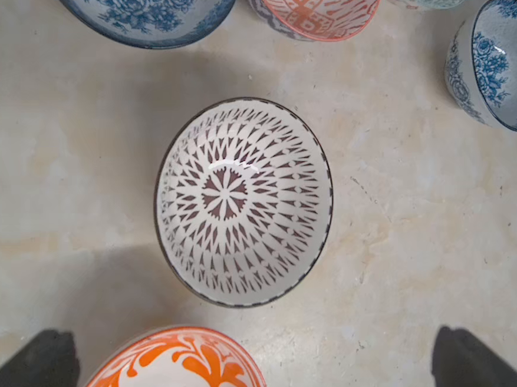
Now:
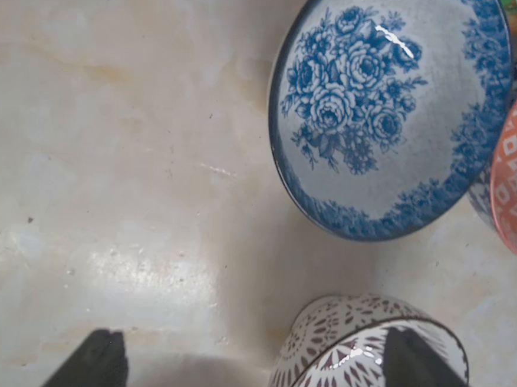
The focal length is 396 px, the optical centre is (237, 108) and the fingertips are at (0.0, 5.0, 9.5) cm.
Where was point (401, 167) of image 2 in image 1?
[198, 13]
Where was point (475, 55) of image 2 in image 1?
out of view
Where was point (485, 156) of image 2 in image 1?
out of view
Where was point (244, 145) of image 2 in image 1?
[75, 48]
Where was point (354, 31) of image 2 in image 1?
out of view
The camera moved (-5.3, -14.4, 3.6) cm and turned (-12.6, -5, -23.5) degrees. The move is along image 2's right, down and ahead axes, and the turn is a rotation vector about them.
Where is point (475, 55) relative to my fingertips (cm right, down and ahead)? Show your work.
Same point in image 1: out of view, so can't triangulate
Estimated depth ≈ 18.9 cm
Right of the camera = (x - centre x) · depth / focal length = (475 - 237) · 18.9 / 396 = 11.4 cm
Down from the camera = (y - centre y) · depth / focal length = (55 - 108) · 18.9 / 396 = -2.5 cm
From the fingertips = (right, down, depth) - fingertips = (11.4, -2.5, 18.9) - (0.0, 5.0, 9.5) = (11.4, -7.5, 9.4) cm
Would the fingertips close on that exact spot? no
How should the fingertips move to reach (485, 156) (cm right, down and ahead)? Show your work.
Same point in image 1: out of view, so can't triangulate
Estimated depth ≈ 19.0 cm
Right of the camera ≈ 11.9 cm
Down from the camera ≈ 2.1 cm
From the fingertips = (right, down, depth) - fingertips = (11.9, 2.1, 19.0) - (0.0, 5.0, 9.5) = (11.9, -2.9, 9.5) cm
Would the fingertips close on that exact spot? no
